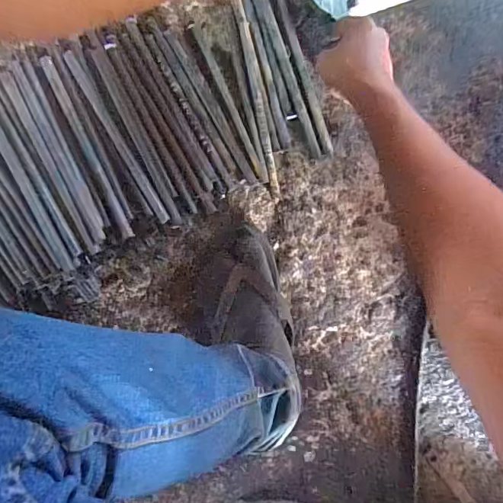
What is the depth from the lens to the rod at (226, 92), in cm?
52.3
